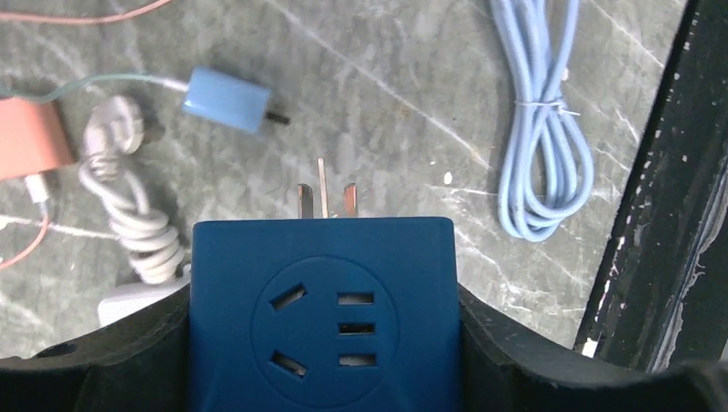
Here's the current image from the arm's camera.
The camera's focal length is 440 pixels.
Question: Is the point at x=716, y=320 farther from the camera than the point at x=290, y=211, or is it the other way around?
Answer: The point at x=716, y=320 is further.

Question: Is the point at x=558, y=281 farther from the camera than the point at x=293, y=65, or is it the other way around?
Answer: The point at x=558, y=281 is further.

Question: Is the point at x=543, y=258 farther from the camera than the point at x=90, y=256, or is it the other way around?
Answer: The point at x=543, y=258 is further.

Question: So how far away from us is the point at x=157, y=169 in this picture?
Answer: I'd say 28.3 centimetres.

